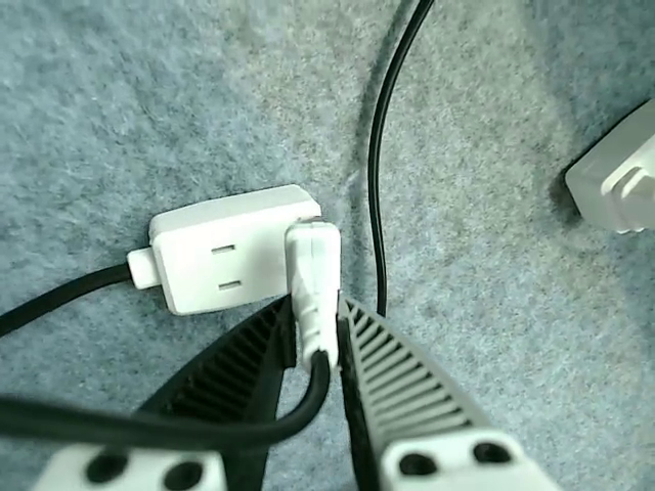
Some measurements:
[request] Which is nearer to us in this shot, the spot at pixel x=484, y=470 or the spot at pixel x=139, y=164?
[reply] spot at pixel x=484, y=470
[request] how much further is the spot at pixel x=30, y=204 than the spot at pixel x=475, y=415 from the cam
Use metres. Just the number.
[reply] 0.045
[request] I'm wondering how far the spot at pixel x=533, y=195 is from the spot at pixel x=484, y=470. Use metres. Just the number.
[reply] 0.139
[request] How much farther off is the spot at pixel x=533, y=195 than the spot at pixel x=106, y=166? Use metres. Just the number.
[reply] 0.055
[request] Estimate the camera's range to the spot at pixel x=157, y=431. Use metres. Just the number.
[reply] 0.074
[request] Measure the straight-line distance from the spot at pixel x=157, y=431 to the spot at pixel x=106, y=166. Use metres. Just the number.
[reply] 0.085
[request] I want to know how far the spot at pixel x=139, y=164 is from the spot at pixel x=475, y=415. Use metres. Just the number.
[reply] 0.109
